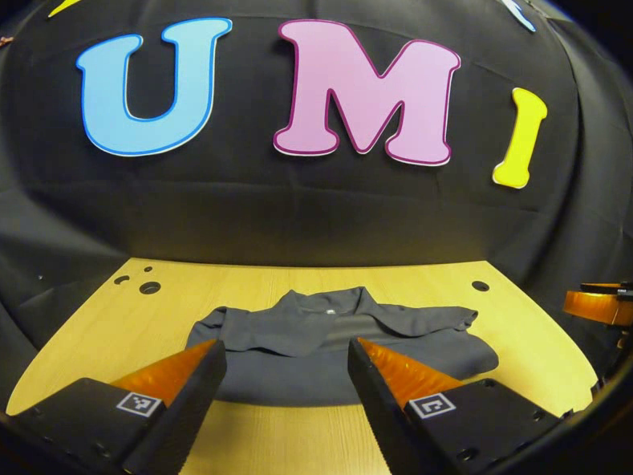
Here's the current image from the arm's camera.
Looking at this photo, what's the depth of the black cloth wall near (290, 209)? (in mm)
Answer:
508 mm
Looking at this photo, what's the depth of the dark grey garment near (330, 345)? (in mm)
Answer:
398 mm
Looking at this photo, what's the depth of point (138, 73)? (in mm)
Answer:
283 mm
